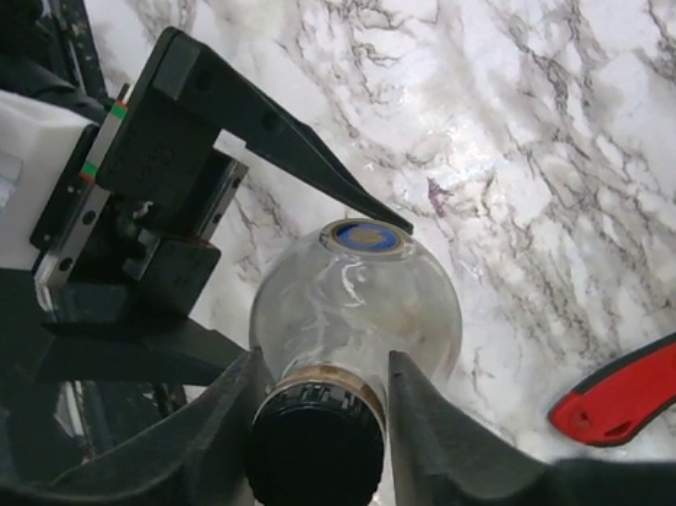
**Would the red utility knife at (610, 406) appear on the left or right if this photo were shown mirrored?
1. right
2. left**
2.

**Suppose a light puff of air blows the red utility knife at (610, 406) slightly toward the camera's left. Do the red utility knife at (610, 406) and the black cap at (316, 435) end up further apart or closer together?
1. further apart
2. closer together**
2.

